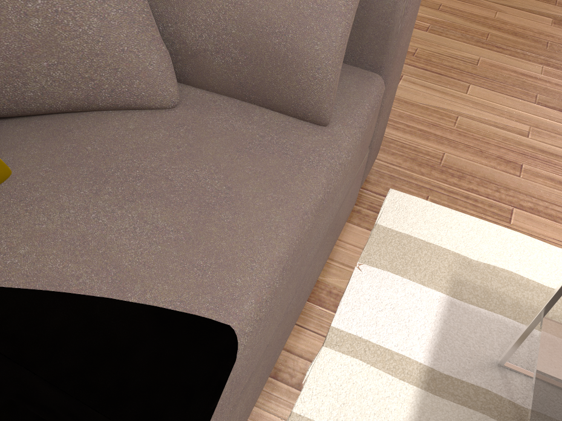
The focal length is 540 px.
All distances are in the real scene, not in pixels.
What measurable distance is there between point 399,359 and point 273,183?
68 centimetres

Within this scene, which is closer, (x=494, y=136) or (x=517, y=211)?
(x=517, y=211)

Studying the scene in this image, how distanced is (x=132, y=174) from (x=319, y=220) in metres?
0.39

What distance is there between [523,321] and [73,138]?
130 centimetres

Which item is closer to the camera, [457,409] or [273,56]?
[273,56]

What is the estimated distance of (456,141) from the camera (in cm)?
210

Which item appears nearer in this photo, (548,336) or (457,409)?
(548,336)

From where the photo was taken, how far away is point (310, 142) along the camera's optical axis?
117 cm

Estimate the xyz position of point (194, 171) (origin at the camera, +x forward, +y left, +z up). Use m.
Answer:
(1.06, 0.17, 0.08)

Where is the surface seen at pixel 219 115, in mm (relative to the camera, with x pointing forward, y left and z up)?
(1179, 135, 209)

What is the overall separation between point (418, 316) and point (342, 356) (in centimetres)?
27

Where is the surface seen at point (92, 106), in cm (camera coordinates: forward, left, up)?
(112, 39, 22)

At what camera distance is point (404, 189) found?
1892 millimetres

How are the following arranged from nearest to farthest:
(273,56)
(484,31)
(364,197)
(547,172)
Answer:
(273,56)
(364,197)
(547,172)
(484,31)

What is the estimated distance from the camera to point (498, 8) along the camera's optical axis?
9.45 feet

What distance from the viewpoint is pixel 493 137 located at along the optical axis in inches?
83.8

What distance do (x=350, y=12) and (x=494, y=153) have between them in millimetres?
1181

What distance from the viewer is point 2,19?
0.95 m

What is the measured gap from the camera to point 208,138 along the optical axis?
1126 millimetres

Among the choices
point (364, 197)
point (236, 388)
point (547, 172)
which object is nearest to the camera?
point (236, 388)

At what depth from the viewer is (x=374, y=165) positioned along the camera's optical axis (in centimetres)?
197

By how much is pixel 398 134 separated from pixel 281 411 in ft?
3.94

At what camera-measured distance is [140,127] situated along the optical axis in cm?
112
